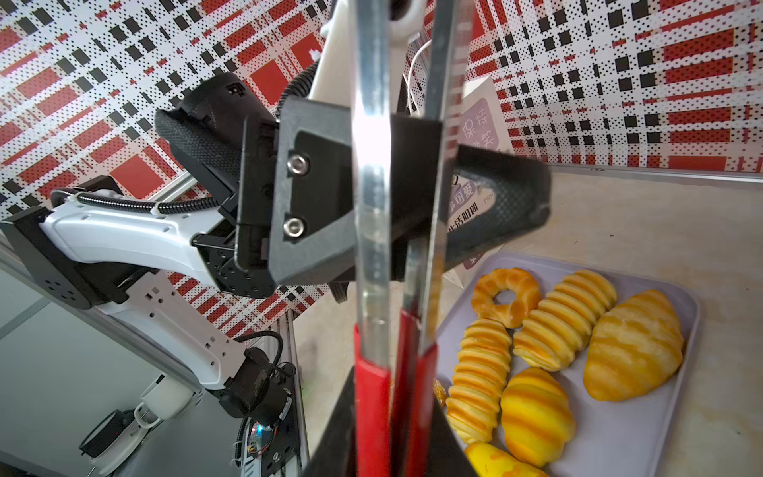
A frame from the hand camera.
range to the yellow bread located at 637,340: 26.9 centimetres
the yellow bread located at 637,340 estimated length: 10.8 centimetres
